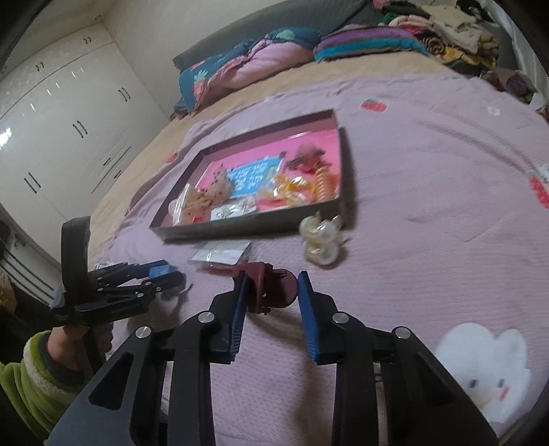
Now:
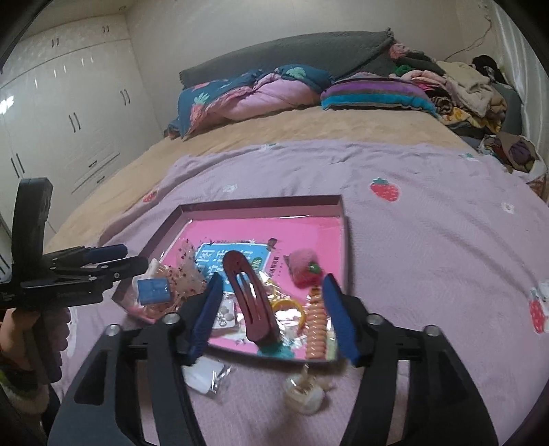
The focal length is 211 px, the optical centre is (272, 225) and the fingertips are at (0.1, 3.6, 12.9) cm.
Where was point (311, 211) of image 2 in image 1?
[311, 127]
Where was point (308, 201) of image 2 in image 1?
[307, 119]
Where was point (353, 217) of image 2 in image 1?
[347, 125]
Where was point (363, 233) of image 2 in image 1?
[356, 133]
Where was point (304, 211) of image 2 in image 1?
[306, 129]
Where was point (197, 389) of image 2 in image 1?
[228, 264]
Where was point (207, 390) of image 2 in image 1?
[236, 261]
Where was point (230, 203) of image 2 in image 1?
[243, 136]
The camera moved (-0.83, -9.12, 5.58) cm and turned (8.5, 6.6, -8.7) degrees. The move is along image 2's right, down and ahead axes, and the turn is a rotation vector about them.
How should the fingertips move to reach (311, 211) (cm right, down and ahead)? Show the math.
In image 1: (311, 127)
Lens distortion: too large to triangulate
Depth by eye ≈ 31.7 cm
Right of the camera = (x - centre x) × depth / focal length = (311 - 272) × 31.7 / 211 = 5.9 cm
Down from the camera = (y - centre y) × depth / focal length = (211 - 225) × 31.7 / 211 = -2.1 cm
Offset = (right, down, depth) - fingertips = (5.9, -2.1, 31.7) - (0.1, 3.6, 12.9) = (5.8, -5.7, 18.8) cm
Between the fingers? no
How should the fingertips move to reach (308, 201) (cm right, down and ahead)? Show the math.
In image 1: (307, 119)
Lens distortion: too large to triangulate
Depth by eye ≈ 31.2 cm
Right of the camera = (x - centre x) × depth / focal length = (308 - 272) × 31.2 / 211 = 5.3 cm
Down from the camera = (y - centre y) × depth / focal length = (201 - 225) × 31.2 / 211 = -3.5 cm
Offset = (right, down, depth) - fingertips = (5.3, -3.5, 31.2) - (0.1, 3.6, 12.9) = (5.2, -7.1, 18.3) cm
Between the fingers? no
